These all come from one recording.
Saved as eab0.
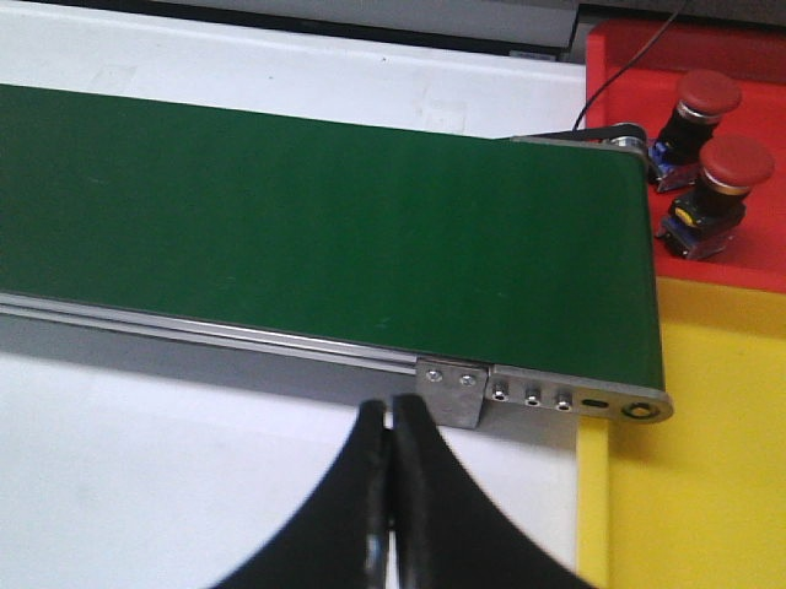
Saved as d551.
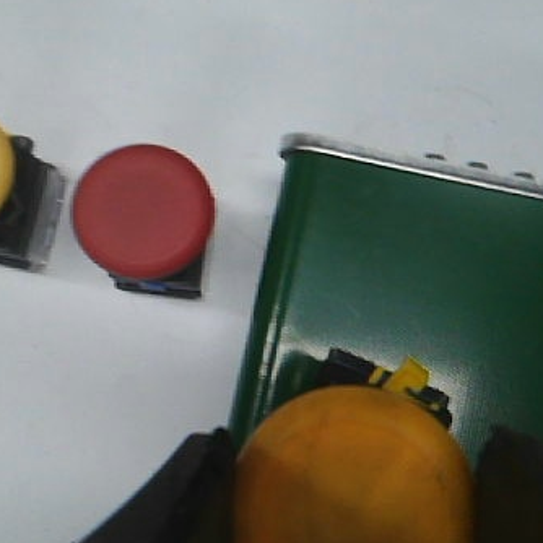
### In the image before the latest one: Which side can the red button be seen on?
Right.

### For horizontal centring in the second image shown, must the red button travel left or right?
Right.

